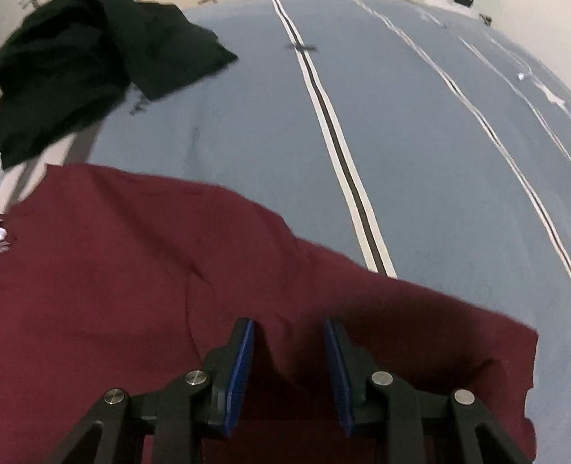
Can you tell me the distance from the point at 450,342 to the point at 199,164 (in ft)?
0.65

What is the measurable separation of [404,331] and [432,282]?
0.137ft

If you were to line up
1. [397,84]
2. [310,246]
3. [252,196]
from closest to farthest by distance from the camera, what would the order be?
[310,246] < [252,196] < [397,84]

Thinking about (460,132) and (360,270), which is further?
(460,132)

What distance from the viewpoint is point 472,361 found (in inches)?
3.96

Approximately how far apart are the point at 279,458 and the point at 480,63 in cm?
55.5

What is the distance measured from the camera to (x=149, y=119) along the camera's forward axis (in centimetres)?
23.6

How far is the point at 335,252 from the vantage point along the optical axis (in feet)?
0.49

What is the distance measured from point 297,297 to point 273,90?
20.2 centimetres

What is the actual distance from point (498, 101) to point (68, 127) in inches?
20.92

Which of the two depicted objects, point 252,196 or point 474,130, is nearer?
point 252,196

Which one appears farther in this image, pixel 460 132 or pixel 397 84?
pixel 397 84

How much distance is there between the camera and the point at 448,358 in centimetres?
10.5

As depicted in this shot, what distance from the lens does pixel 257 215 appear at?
0.16 m

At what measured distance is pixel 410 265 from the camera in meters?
0.15

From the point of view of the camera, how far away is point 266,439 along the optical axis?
0.10 metres

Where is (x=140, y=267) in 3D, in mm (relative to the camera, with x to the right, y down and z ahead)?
(-86, 20, 148)

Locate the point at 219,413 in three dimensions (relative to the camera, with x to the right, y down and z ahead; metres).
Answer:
(-0.019, 0.050, 0.064)

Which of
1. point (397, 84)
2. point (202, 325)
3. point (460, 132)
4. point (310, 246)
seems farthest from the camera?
point (397, 84)

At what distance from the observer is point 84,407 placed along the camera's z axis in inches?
4.11

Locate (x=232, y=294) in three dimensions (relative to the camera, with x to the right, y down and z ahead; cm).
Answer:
(-2.7, 3.2, 13.8)

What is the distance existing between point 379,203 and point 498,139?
181mm

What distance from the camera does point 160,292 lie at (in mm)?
141
